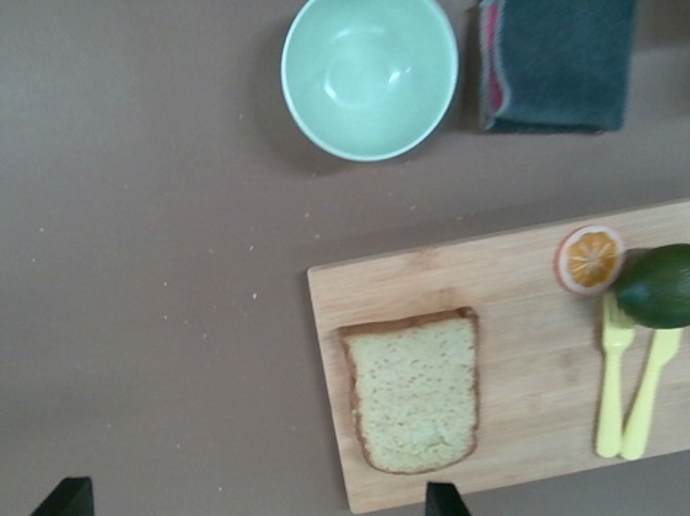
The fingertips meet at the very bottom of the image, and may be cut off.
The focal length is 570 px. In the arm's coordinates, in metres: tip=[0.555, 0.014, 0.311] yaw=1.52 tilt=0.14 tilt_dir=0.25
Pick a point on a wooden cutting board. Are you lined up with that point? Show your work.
Wooden cutting board: pixel (539, 331)
Where the gripper would land: (268, 269)
Error right in the picture ≈ 0.229 m
Error up in the picture ≈ -0.057 m
Picture right, in the arm's axes = (cos(yaw), sin(yaw)) = (cos(1.52), sin(1.52)) = (0.051, 0.999)
Picture up, in the arm's axes = (-sin(yaw), cos(yaw)) = (-0.999, 0.051)
Move = error right · picture right + error up · picture up = 0.229 · (0.051, 0.999) + (-0.057) · (-0.999, 0.051) = (0.069, 0.226) m
Target = tip + move = (0.555, 0.014) + (0.069, 0.226) = (0.624, 0.240) m
Distance to move = √(0.069² + 0.226²) = 0.236 m
Lined up (within 0.02 m)? 0.236 ≥ 0.02, so no
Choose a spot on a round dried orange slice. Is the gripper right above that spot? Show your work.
Round dried orange slice: pixel (591, 254)
Where the gripper would land: (268, 269)
Error right in the picture ≈ 0.264 m
Error up in the picture ≈ 0.010 m
Picture right, in the arm's axes = (cos(yaw), sin(yaw)) = (cos(1.52), sin(1.52)) = (0.051, 0.999)
Picture up, in the arm's axes = (-sin(yaw), cos(yaw)) = (-0.999, 0.051)
Move = error right · picture right + error up · picture up = 0.264 · (0.051, 0.999) + 0.010 · (-0.999, 0.051) = (0.003, 0.264) m
Target = tip + move = (0.555, 0.014) + (0.003, 0.264) = (0.558, 0.278) m
Distance to move = √(0.003² + 0.264²) = 0.264 m
Lined up (within 0.02 m)? 0.264 ≥ 0.02, so no
